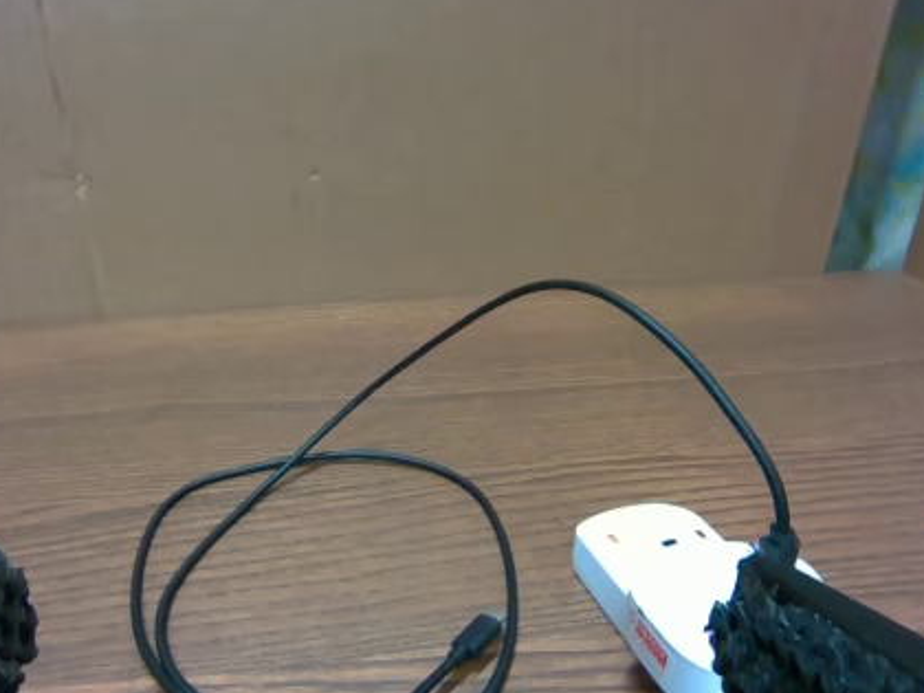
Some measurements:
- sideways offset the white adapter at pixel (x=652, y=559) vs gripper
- Right 11.8cm.
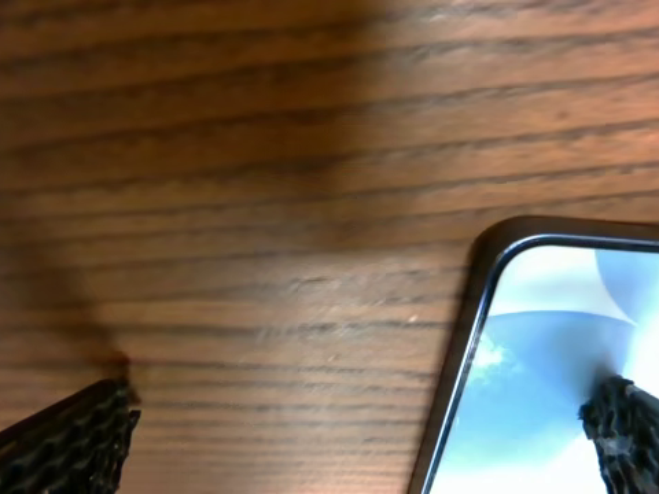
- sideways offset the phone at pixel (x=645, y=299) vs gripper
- Right 6.0cm.
